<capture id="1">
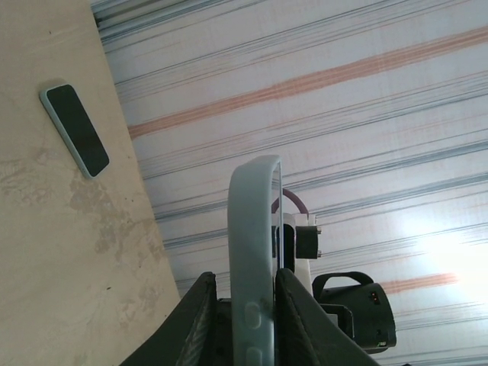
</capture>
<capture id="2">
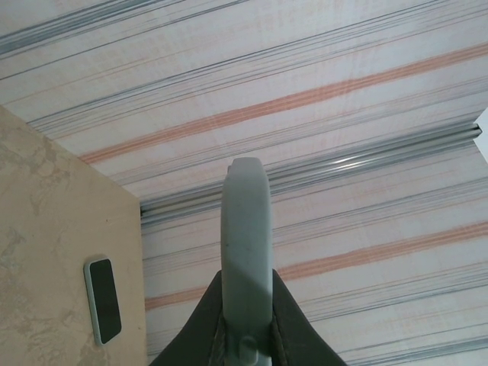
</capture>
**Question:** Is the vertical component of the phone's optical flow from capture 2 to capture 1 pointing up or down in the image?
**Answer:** up

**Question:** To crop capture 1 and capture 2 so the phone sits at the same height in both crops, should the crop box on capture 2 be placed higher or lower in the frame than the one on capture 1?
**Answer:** lower

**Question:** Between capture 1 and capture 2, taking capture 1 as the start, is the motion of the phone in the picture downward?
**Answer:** yes

